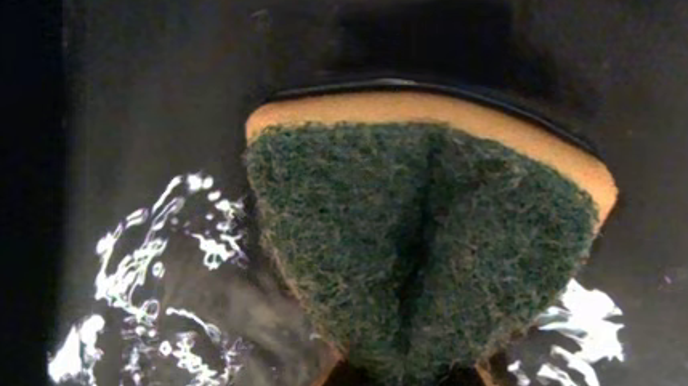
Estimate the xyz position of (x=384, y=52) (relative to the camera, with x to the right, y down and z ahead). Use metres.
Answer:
(0.008, -0.026, 0.096)

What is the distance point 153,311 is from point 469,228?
6.7 centimetres

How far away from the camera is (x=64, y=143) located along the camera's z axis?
105mm

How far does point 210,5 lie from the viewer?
9.8cm

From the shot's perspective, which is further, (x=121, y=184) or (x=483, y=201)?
(x=121, y=184)

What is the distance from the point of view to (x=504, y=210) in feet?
0.279

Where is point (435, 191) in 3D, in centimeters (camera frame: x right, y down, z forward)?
(1.6, 0.0, 8.7)

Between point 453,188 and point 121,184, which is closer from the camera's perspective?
point 453,188

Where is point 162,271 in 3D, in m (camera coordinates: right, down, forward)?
(-0.036, 0.016, 0.109)

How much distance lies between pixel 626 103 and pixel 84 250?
110 mm

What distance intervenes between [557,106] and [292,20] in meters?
0.052

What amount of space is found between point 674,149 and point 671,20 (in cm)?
2.4

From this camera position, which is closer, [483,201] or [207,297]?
[483,201]

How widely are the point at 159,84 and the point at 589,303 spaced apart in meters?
0.094

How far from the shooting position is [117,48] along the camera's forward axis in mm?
101

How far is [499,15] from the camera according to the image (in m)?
0.092

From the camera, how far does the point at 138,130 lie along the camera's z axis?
104 millimetres

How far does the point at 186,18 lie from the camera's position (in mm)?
99

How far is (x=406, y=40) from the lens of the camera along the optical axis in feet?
0.311

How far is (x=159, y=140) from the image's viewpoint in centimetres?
10.4
